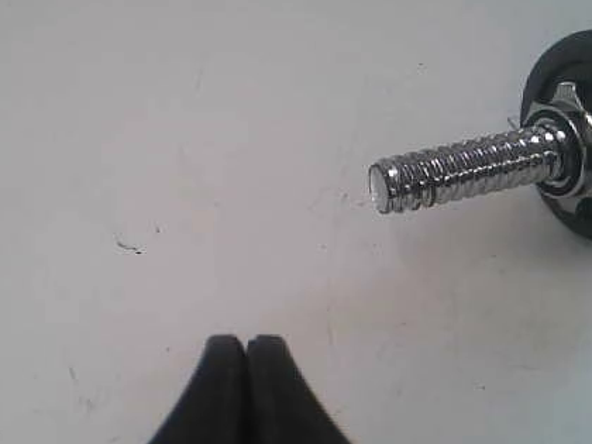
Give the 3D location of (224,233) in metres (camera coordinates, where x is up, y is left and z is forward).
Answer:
(-0.005, 0.034, 0.328)

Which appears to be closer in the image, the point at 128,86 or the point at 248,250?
the point at 248,250

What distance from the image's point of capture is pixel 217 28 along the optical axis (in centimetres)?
46.9

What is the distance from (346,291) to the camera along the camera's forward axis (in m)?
0.305

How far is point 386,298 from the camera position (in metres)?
0.303

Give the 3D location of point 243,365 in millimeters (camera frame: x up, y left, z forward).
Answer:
(-21, 8, 103)

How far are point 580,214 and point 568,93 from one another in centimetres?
6.0

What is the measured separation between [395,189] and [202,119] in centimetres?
16.0

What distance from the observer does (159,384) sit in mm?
266

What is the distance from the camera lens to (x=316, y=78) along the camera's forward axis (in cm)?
42.6

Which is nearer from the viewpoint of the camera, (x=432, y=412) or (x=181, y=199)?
(x=432, y=412)

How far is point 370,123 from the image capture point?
15.53 inches

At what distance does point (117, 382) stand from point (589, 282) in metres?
0.204

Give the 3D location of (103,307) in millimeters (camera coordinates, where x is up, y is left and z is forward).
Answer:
(-37, 82, 293)

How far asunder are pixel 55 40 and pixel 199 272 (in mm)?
240

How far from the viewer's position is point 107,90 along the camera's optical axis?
1.359 ft

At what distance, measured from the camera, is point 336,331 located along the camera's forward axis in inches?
11.37

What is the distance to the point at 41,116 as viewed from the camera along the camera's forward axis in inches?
15.58

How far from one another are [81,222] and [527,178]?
0.673 feet

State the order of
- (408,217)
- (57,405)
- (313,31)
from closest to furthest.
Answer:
1. (57,405)
2. (408,217)
3. (313,31)

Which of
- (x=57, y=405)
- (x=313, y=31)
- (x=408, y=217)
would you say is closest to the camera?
(x=57, y=405)

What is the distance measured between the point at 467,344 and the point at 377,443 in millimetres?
60
